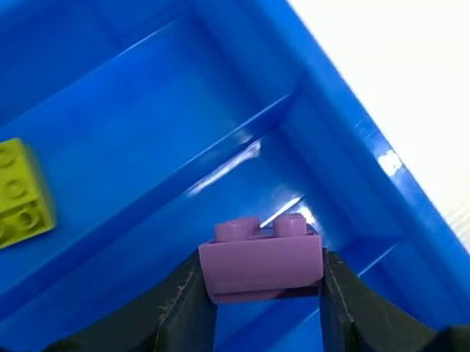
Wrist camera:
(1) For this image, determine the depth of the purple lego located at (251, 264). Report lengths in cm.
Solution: 12.3 cm
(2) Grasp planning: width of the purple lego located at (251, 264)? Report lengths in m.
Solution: 0.023 m
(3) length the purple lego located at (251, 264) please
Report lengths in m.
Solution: 0.033 m
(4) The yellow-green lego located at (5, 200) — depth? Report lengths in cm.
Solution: 21.1 cm
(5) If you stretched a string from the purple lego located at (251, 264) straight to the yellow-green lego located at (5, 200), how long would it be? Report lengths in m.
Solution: 0.151 m
